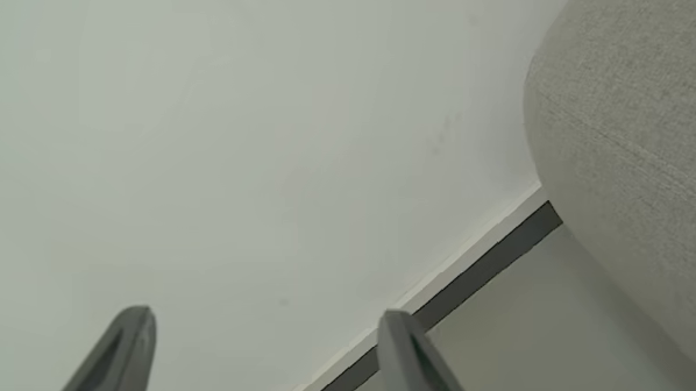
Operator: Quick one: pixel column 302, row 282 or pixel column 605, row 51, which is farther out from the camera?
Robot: pixel column 302, row 282
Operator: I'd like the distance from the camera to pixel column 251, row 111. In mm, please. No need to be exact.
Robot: 647
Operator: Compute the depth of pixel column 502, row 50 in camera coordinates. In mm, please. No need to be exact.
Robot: 676
